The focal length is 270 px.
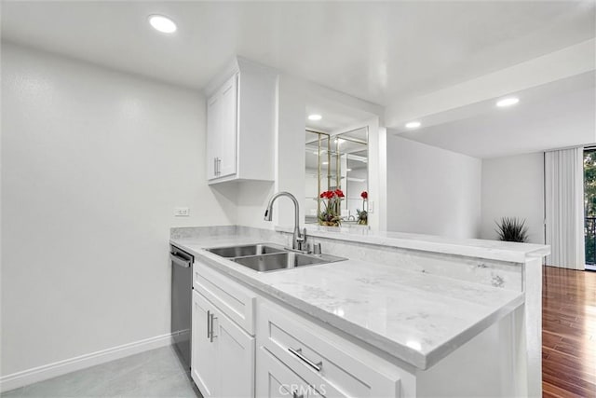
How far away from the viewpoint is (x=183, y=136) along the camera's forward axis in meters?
2.52

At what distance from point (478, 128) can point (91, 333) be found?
5009 mm

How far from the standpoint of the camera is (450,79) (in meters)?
2.34

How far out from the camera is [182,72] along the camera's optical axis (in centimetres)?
224

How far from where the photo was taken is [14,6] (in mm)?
1525

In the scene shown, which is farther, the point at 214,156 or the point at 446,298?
the point at 214,156

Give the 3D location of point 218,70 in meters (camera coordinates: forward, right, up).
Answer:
(2.21, -0.64, 1.03)

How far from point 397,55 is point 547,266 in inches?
247

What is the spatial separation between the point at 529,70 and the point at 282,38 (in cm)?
181

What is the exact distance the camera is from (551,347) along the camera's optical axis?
2426mm

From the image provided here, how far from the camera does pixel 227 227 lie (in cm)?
276

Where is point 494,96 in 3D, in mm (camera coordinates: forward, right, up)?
(2178, 1555, 812)

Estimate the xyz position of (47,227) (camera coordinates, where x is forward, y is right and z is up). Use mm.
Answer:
(1937, -1770, -204)

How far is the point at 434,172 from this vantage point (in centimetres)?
496

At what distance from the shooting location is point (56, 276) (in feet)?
6.45

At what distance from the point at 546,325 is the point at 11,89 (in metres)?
5.04

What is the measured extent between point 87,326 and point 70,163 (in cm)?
122

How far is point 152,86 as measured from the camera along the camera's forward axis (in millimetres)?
2357

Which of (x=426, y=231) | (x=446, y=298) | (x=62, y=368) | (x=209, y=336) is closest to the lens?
(x=446, y=298)

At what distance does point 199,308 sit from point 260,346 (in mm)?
762

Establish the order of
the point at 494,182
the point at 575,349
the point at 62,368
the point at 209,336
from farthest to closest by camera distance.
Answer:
the point at 494,182, the point at 575,349, the point at 62,368, the point at 209,336

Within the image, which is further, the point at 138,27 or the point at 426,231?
the point at 426,231
